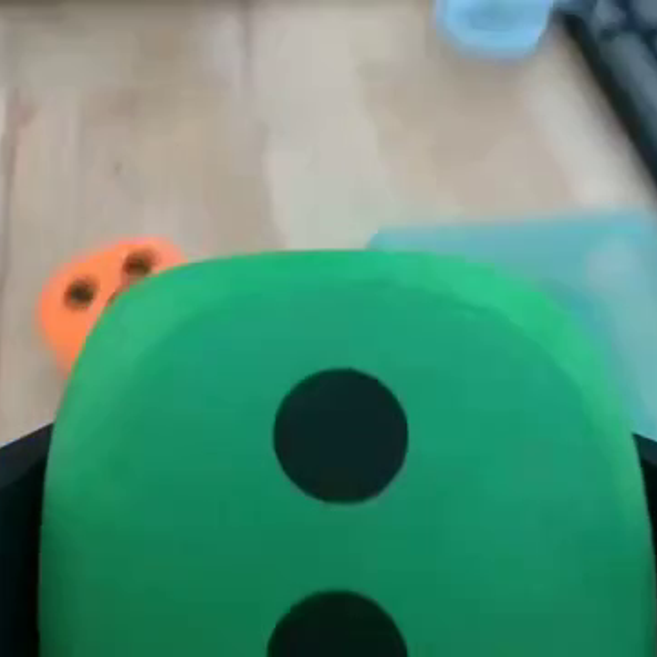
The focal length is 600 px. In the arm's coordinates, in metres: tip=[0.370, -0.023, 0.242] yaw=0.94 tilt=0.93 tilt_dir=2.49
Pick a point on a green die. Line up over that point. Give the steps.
Green die: pixel (344, 480)
Spot straight below the gripper: (325, 434)
Error right in the image: about -0.003 m
Error up in the image: about -0.021 m
Image right, in the arm's axes = (cos(yaw), sin(yaw)) = (cos(0.94), sin(0.94)) = (0.590, 0.808)
Image up, in the arm's axes = (-sin(yaw), cos(yaw)) = (-0.808, 0.590)
Move = error right * image right + error up * image up = -0.003 * (0.590, 0.808) + (-0.021) * (-0.808, 0.590) = (0.015, -0.015) m
New position = tip + move = (0.370, -0.023) + (0.015, -0.015) = (0.385, -0.038) m
Length of the move = sqrt(0.015^2 + (-0.015)^2) = 0.021 m
Lined up to begin with (within 0.02 m)? 0.021 >= 0.02, so no
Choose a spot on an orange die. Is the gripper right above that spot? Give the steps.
Orange die: pixel (84, 285)
Spot straight below the gripper: (325, 434)
Error right in the image: about -0.102 m
Error up in the image: about 0.143 m
Image right, in the arm's axes = (cos(yaw), sin(yaw)) = (cos(0.94), sin(0.94)) = (0.590, 0.808)
Image up, in the arm's axes = (-sin(yaw), cos(yaw)) = (-0.808, 0.590)
Move = error right * image right + error up * image up = -0.102 * (0.590, 0.808) + 0.143 * (-0.808, 0.590) = (-0.176, 0.002) m
New position = tip + move = (0.370, -0.023) + (-0.176, 0.002) = (0.194, -0.021) m
Length of the move = sqrt((-0.176)^2 + 0.002^2) = 0.176 m
Lined up (within 0.02 m)? 0.176 >= 0.02, so no
